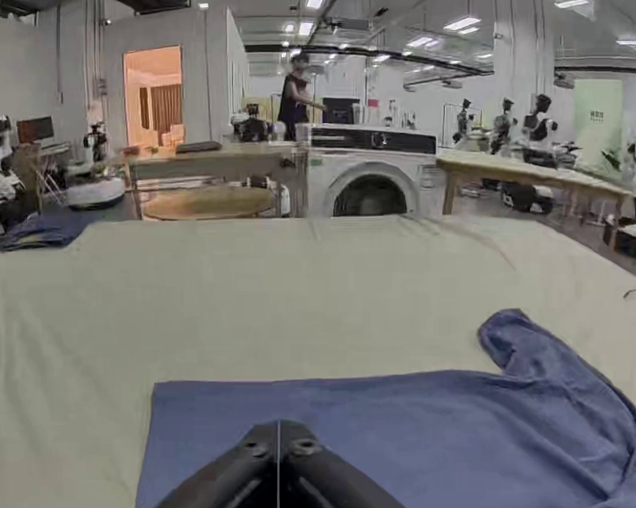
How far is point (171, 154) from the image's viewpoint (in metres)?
1.412

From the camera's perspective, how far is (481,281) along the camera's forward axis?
2.208ft

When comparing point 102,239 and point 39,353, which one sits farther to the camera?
point 102,239

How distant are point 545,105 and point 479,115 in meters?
2.726

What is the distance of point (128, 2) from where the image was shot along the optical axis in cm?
384.9

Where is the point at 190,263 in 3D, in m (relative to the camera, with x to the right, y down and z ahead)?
(-0.274, 0.019, 0.690)

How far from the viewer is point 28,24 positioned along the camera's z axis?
317.4cm

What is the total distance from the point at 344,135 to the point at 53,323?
4.068 feet

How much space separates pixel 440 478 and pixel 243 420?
209 mm

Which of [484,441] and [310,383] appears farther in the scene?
[310,383]

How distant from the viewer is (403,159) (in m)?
1.424

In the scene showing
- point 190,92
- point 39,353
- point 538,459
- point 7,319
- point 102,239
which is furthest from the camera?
point 190,92

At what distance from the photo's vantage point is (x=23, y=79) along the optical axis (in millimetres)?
3389

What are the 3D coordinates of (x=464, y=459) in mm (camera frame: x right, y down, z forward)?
(156, 204, 281)

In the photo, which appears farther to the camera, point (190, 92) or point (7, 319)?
point (190, 92)

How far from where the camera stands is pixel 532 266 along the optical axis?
77.0cm

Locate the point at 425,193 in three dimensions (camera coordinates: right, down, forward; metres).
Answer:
(0.502, -0.285, 1.514)

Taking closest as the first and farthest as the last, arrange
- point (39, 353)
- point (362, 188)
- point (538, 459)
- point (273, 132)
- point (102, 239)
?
1. point (538, 459)
2. point (39, 353)
3. point (102, 239)
4. point (362, 188)
5. point (273, 132)

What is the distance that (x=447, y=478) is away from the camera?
262mm

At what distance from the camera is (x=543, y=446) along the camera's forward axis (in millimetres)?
285

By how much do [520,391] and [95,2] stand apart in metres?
7.172

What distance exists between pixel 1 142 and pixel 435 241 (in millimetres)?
3933

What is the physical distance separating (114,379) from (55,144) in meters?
5.807
